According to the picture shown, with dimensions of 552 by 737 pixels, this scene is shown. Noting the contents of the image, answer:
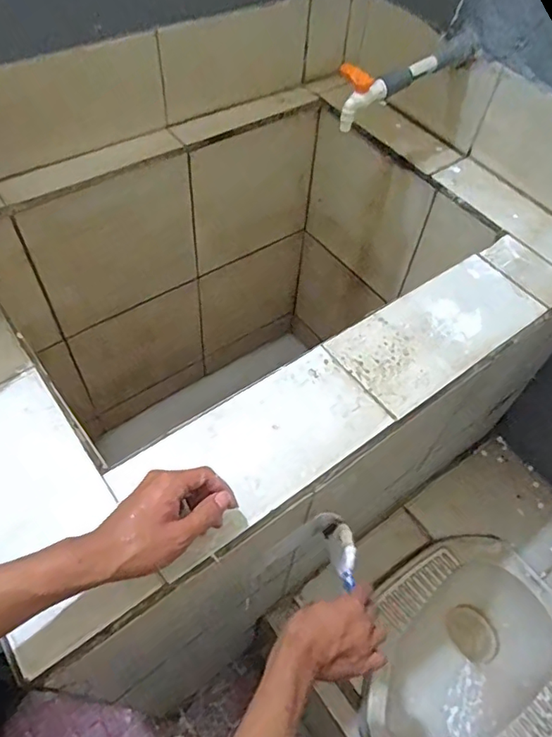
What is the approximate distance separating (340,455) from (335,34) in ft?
2.853

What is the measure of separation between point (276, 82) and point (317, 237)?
39.1cm

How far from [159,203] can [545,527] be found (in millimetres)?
1014

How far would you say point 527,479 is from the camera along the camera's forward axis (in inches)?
46.34

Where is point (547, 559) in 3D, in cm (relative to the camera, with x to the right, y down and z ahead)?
(55.3, 38.9, 106.7)

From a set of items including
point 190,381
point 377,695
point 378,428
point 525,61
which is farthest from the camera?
point 190,381

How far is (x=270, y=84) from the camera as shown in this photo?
40.11 inches

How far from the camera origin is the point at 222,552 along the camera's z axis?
0.521 m

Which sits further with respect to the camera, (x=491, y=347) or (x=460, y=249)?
(x=460, y=249)

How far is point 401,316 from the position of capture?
0.704 metres

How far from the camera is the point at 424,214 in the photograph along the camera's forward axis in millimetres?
930

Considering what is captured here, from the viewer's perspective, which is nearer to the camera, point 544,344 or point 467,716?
point 544,344

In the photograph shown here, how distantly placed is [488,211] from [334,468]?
1.763ft

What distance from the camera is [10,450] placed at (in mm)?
580

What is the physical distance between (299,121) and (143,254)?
0.397 m

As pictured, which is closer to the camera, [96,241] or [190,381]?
[96,241]

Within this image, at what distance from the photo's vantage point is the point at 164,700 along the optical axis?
1.171 m

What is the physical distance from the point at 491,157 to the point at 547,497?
0.728m

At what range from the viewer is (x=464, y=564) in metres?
1.026

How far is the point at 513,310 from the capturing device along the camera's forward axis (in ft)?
2.383

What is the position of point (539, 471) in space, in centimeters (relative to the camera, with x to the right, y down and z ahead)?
(60.6, 23.5, 120.3)

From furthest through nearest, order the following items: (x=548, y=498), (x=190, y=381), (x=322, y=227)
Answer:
(x=190, y=381)
(x=322, y=227)
(x=548, y=498)

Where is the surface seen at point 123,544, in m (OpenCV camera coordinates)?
(-0.125, 0.144, 0.430)
